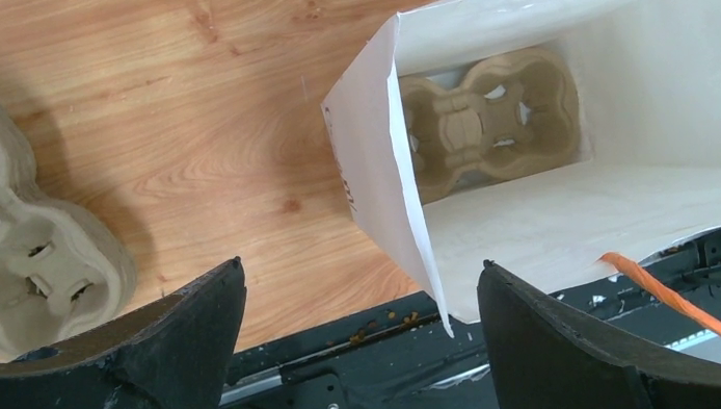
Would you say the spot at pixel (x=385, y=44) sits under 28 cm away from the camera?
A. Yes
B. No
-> A. Yes
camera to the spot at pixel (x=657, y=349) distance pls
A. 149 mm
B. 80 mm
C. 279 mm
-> B. 80 mm
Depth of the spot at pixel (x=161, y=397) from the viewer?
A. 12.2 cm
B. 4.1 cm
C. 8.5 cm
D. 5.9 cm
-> C. 8.5 cm
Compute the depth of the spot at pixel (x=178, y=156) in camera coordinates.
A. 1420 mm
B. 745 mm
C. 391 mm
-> C. 391 mm
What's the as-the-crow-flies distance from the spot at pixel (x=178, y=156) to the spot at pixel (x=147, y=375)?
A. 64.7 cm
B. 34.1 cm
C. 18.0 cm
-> B. 34.1 cm
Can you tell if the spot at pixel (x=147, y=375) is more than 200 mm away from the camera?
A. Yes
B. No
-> B. No
